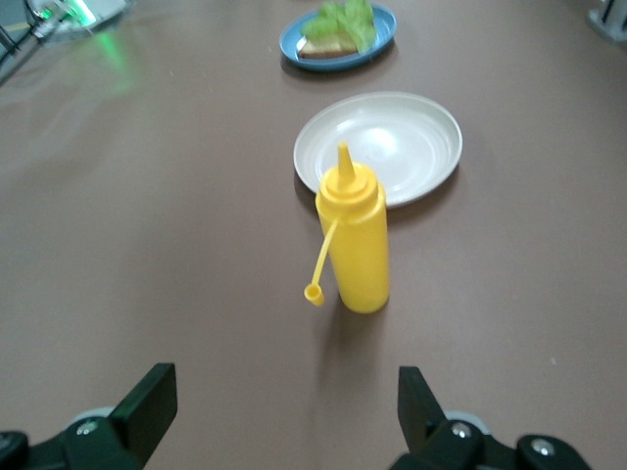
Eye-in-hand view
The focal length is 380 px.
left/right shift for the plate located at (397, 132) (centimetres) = right by 12
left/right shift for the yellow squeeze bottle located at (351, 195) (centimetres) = right by 3
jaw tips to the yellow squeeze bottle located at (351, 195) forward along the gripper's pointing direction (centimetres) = 8
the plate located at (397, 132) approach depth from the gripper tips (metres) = 0.34
